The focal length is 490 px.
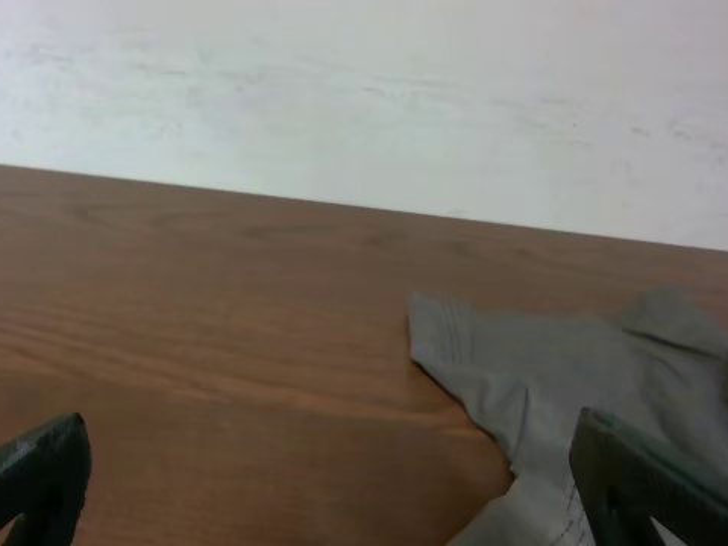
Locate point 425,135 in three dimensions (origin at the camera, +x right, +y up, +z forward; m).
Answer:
(0.068, 0.153, 0.556)

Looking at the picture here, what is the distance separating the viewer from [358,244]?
0.522 metres

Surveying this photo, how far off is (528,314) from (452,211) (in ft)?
0.624

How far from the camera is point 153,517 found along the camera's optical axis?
0.801 feet

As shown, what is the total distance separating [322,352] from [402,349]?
0.063 metres

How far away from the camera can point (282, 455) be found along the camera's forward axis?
0.288 meters

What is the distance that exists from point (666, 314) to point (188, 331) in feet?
1.380

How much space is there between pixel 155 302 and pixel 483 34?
1.342ft

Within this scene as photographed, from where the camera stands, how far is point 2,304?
369 millimetres

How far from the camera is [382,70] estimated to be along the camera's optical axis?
1.721 feet

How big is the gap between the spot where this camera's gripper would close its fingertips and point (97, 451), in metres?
0.239

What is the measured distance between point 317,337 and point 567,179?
0.358m

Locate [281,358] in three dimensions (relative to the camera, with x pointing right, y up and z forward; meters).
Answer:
(-0.061, -0.063, 0.359)

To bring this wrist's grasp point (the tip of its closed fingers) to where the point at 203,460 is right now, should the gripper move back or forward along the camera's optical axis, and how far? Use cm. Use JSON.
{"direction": "forward", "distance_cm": 18.3}

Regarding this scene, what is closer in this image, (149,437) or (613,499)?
(613,499)

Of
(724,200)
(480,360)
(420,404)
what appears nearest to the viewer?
(420,404)

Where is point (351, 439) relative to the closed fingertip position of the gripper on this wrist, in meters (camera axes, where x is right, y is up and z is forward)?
(-0.001, -0.069, 0.211)

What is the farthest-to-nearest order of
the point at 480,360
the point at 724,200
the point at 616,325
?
the point at 724,200 → the point at 616,325 → the point at 480,360

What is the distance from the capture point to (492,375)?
1.207ft

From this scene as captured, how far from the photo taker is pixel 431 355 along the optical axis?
1.249ft

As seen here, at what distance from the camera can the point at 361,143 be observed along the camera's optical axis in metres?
0.564

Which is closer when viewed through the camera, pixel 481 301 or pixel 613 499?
pixel 613 499

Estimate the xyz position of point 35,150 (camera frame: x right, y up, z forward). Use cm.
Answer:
(-42.0, 15.6, 59.5)

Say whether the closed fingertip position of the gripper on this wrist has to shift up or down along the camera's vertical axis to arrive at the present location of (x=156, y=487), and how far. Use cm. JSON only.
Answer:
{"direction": "down", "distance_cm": 8.2}

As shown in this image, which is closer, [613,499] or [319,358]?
[613,499]

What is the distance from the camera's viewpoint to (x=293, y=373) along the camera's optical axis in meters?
0.347

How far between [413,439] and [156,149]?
1.537 feet
